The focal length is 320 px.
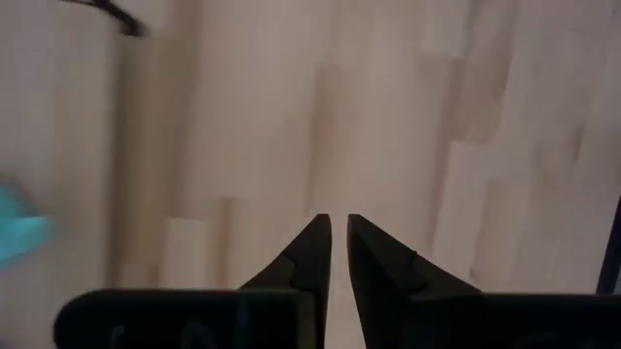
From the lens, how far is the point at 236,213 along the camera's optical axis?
0.310m

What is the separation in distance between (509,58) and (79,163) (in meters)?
0.407

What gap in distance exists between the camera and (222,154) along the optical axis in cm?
30.2

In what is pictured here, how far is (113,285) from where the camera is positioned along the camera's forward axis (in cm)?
30.9

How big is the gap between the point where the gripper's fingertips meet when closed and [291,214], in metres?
0.209

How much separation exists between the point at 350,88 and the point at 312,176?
9.3 centimetres

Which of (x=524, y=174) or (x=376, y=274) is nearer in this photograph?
(x=376, y=274)

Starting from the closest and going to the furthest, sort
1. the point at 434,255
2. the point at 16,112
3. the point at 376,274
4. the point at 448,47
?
the point at 376,274 < the point at 16,112 < the point at 448,47 < the point at 434,255

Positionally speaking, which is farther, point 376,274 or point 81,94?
point 81,94

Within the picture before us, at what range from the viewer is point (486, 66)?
1.026 ft

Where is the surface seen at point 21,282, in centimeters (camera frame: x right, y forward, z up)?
(-24.1, 25.7, -8.7)

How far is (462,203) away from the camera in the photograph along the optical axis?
329mm

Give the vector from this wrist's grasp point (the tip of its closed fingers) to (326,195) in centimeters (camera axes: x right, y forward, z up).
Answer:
(0.4, 20.6, 0.1)

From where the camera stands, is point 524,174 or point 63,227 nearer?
point 63,227

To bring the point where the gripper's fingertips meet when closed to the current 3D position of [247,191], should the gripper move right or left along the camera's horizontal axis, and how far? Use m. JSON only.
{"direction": "left", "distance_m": 0.074}

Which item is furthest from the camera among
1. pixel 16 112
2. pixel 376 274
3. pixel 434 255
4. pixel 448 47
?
pixel 434 255

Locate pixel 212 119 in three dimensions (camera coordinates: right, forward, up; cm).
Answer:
(-9.5, 29.7, 5.5)

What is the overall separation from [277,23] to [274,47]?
2.1cm

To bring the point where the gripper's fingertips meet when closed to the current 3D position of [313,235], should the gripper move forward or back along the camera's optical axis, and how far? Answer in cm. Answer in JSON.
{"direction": "back", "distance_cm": 2.3}

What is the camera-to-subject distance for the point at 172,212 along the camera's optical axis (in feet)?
0.999

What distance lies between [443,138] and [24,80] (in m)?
0.365

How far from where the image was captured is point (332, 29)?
0.296 m

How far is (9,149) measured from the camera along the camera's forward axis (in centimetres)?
24.5

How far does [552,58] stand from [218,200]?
1.203 feet

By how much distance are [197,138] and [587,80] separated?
0.402m

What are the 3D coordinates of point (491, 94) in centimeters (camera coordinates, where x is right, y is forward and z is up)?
(18.2, 31.7, 8.4)

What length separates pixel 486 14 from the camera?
30.6 centimetres
